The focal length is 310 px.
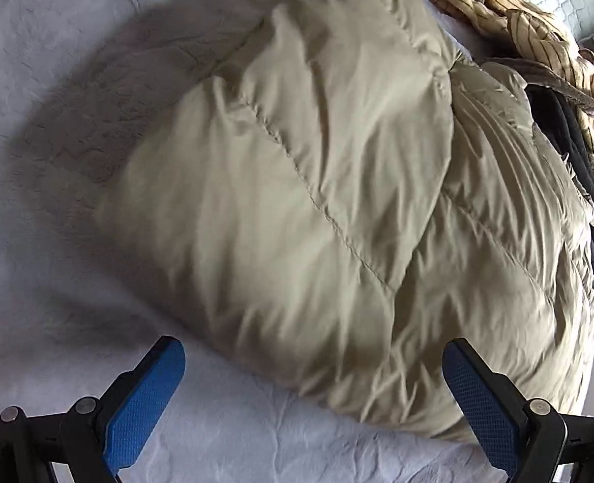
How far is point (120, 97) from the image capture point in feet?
0.397

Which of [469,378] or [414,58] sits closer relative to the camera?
[469,378]

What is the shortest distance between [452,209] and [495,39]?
431 mm

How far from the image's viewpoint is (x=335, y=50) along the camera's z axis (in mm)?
102

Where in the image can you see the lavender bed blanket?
(30, 106)

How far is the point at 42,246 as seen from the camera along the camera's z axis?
0.316 ft

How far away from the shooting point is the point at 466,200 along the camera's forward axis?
0.464ft

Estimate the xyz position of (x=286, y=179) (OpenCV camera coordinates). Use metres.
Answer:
(-0.003, -0.019, 0.096)

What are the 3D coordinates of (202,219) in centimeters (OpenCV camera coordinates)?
(-2.6, -0.6, 8.2)

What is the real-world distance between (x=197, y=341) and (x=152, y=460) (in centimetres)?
6.1

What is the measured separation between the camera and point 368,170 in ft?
0.402

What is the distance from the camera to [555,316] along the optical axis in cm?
14.9

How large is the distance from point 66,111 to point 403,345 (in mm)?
185

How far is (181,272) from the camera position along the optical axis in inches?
3.33

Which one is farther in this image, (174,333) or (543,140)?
(543,140)

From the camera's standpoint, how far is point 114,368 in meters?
0.104

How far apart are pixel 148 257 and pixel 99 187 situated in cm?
5.7

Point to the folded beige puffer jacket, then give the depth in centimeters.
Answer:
(335, 207), 11.1 centimeters

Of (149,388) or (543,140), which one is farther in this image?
(543,140)
